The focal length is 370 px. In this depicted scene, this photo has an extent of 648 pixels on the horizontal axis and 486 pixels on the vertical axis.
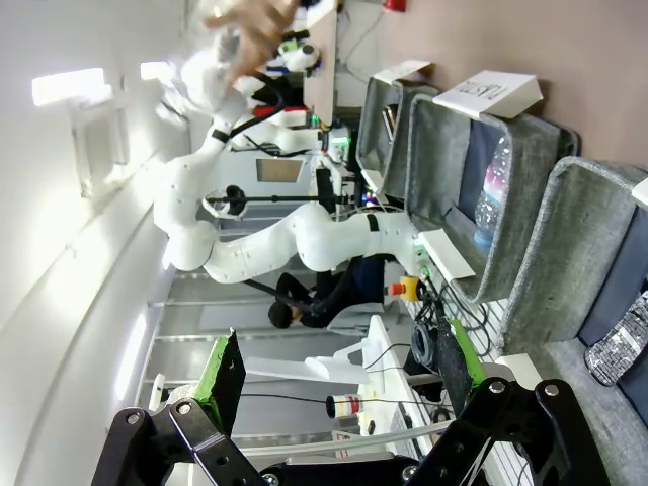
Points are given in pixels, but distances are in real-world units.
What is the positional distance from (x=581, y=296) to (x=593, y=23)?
0.279 meters

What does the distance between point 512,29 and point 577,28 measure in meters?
0.137

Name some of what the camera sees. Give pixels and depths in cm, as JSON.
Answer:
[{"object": "silver can", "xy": [620, 349], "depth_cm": 21.7}, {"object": "CAN basket", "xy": [567, 244], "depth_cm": 27.0}]

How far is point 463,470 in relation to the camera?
0.070 metres

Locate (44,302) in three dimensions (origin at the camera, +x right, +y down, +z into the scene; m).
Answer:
(-1.778, 0.315, 1.924)

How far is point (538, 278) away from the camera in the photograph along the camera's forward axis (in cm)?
28.5

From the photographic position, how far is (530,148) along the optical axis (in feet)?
0.972

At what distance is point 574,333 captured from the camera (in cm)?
30.3

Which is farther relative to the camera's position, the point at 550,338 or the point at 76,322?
the point at 76,322

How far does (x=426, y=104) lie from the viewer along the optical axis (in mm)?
526

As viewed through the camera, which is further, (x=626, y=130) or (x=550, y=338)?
(x=550, y=338)

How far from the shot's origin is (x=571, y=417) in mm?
74

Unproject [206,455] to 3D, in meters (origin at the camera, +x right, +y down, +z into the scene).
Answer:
(-0.028, 0.050, 0.079)

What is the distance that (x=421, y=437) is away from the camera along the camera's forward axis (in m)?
0.674

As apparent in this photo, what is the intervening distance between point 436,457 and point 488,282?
1.054ft

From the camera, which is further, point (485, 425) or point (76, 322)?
point (76, 322)

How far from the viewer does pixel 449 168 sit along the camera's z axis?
57.1 centimetres

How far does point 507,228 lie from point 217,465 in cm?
33.5
